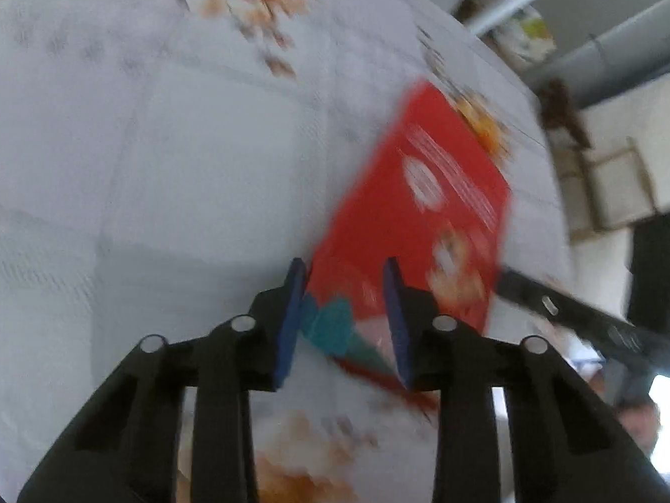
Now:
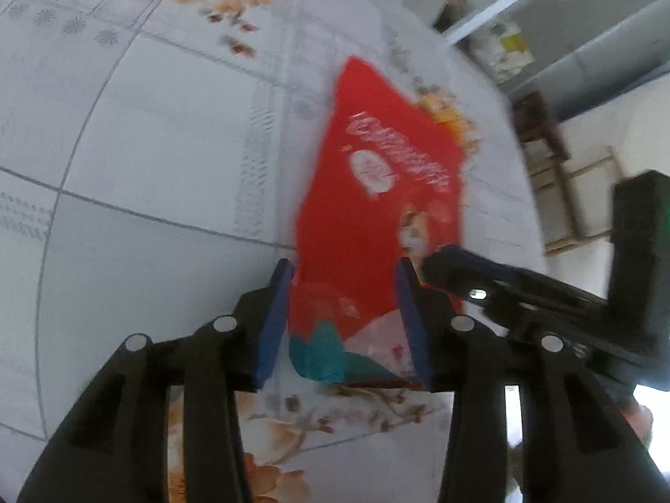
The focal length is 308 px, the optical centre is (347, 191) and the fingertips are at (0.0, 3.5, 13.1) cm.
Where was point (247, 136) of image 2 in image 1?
[293, 164]
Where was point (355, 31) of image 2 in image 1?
[390, 36]
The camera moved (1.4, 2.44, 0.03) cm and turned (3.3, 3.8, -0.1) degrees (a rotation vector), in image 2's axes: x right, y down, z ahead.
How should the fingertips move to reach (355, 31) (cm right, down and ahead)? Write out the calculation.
In image 1: (390, 36)
Lens distortion: noticeable, but triangulation still works here
Corrected for the turn = (390, 36) rotated by (-3.3, -3.8, 0.1) degrees = (369, 59)
Disparity in y = 59 - 31 = 28 px
Pixels from centre = 59 - 191 = -132 px
Depth = (focal length · move down - pixels from centre · move ahead) / disparity = (308 · 2.44 - (-132) · 0.03) / 28 = (751.52 - (-3.96)) / 28 = 755.48 / 28 = 27.0 cm
Right of the camera ≈ 0.8 cm
Down from the camera ≈ -15.5 cm
Offset = (right, down, depth) - fingertips = (0.8, -15.5, 27.0) - (0.0, 3.5, 13.1) = (0.8, -19.0, 13.9) cm
Is that point where the fingertips would close? no
